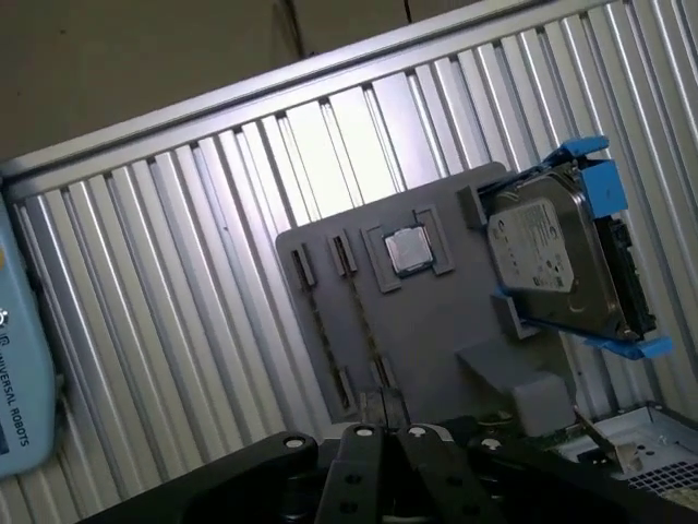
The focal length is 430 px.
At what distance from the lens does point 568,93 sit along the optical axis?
36.8cm

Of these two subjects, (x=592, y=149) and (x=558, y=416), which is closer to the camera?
(x=592, y=149)

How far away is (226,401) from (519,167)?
1.060 feet

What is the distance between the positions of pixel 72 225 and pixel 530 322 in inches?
15.24

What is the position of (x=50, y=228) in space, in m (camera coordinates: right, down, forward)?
(-0.257, -0.033, 0.366)

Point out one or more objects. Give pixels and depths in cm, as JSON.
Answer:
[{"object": "ram", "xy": [321, 326], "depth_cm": 36.2}, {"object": "hard drive", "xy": [551, 257], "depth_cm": 26.5}, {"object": "processor chip", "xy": [409, 249], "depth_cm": 35.1}, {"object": "grey fixture", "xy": [436, 329], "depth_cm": 36.4}]

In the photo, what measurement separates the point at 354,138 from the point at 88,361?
0.300 metres

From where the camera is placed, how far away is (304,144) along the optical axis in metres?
0.367

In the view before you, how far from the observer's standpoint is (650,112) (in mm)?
368

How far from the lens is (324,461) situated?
0.109 meters

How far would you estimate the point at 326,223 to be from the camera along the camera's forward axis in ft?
1.182

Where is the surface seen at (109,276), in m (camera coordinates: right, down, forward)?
(-0.206, 0.008, 0.368)

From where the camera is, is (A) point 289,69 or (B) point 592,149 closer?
(B) point 592,149

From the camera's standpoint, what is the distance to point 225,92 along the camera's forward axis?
362 millimetres

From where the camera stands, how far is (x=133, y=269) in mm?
367

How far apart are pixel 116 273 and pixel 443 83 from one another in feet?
1.064

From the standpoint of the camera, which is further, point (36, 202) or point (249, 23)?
point (249, 23)

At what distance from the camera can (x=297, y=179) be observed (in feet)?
1.209
